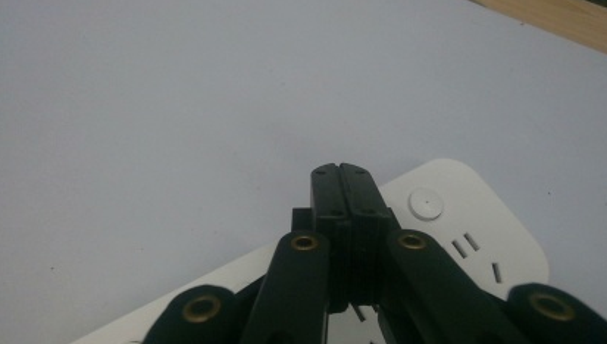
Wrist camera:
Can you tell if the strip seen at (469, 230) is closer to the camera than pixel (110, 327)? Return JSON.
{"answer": false}
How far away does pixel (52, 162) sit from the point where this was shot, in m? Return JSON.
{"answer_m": 0.179}
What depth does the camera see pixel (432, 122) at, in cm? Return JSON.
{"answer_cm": 19.9}
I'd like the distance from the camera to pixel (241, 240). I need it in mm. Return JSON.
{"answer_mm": 161}
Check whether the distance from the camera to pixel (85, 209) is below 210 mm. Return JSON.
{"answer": true}
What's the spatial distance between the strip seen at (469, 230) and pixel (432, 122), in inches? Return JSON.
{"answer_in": 3.4}
